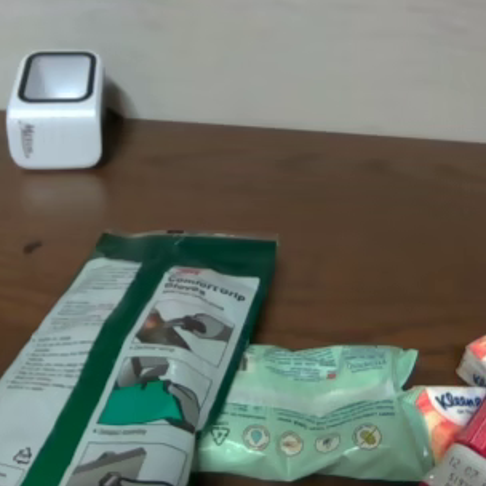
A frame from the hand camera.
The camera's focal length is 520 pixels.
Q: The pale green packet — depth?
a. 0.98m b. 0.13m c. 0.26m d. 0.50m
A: c
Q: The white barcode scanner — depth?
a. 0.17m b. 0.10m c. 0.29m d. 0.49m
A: d
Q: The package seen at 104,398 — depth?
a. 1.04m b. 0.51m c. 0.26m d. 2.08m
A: c
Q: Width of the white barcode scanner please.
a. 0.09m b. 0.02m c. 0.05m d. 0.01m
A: a
